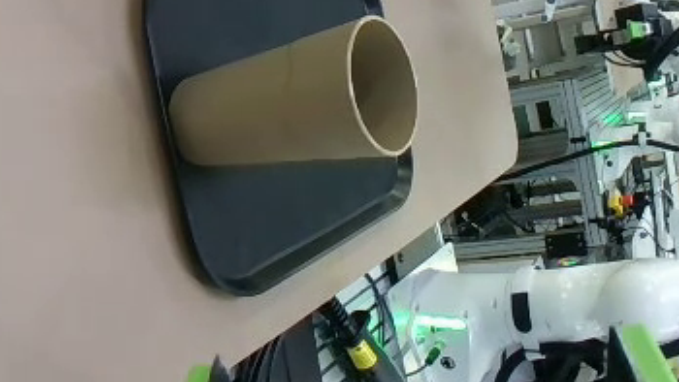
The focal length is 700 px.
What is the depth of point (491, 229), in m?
2.986
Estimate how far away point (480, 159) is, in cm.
94.8
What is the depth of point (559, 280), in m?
0.983
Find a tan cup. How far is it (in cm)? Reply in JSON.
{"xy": [293, 94], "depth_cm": 41.0}
